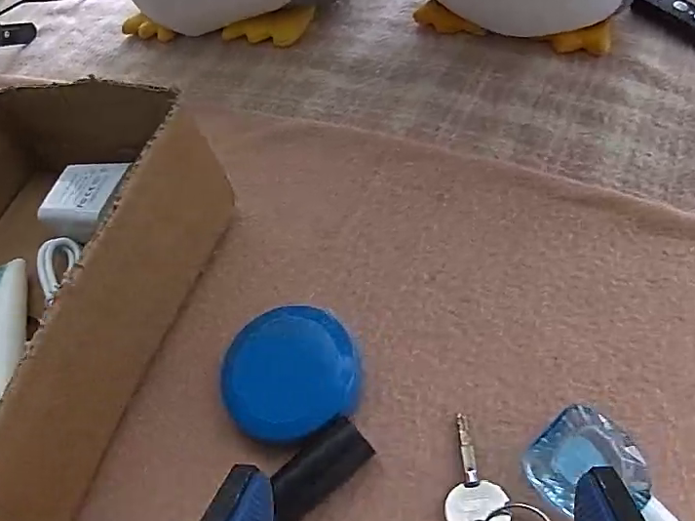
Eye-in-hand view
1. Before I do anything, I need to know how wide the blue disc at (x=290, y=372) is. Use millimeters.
49 mm
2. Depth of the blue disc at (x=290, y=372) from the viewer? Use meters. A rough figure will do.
0.20 m
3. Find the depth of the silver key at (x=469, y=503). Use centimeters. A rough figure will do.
18 cm
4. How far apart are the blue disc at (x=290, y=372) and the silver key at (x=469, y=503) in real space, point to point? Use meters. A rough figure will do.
0.07 m
